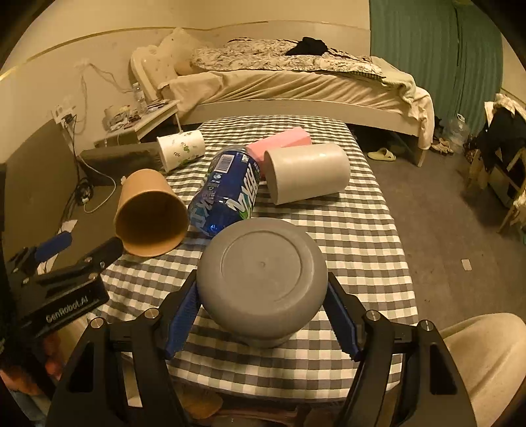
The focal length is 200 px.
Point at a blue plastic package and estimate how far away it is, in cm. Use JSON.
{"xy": [225, 200], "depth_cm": 18.8}
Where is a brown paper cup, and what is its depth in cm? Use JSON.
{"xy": [150, 221], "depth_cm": 25.3}
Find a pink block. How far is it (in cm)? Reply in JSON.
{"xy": [293, 137], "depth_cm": 27.6}
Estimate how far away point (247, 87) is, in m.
1.06
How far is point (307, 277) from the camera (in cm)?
9.2
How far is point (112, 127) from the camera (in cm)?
79.7
